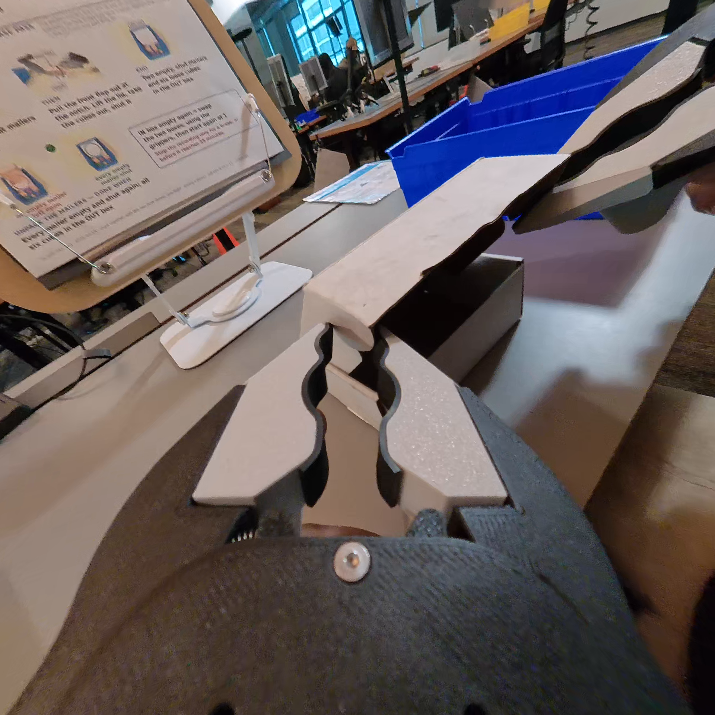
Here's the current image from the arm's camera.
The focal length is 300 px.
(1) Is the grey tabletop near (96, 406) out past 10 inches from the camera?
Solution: Yes.
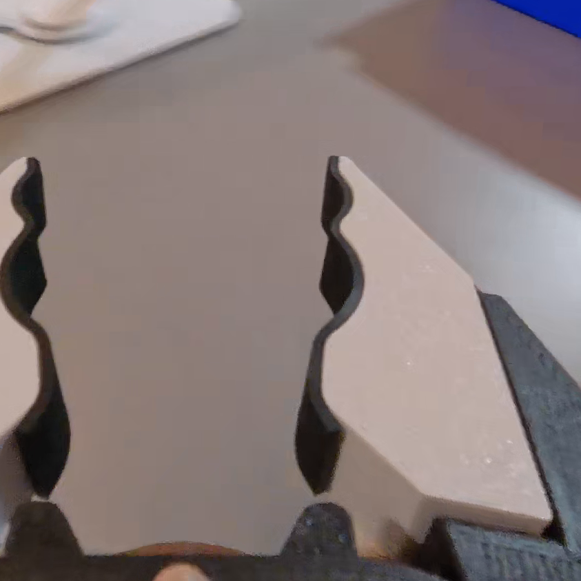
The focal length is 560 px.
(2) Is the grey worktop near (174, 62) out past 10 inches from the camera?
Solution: Yes.
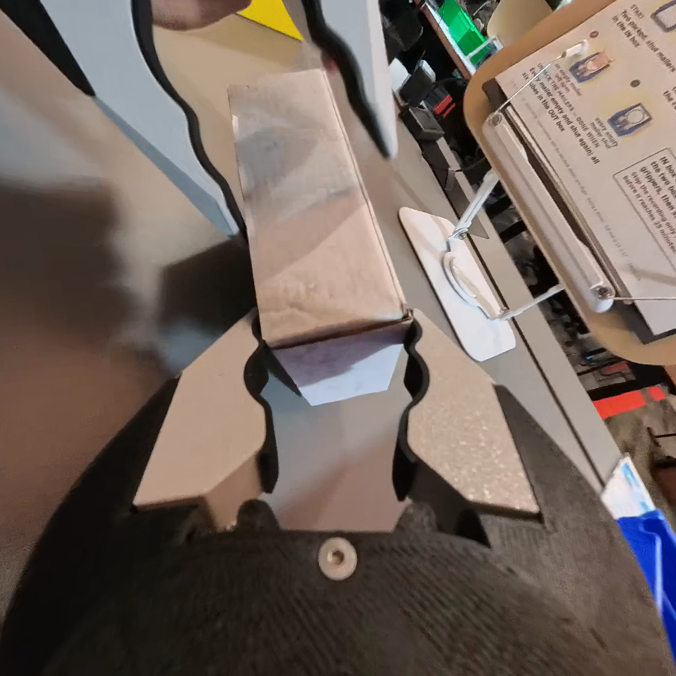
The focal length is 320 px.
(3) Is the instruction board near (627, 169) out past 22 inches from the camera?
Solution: No.
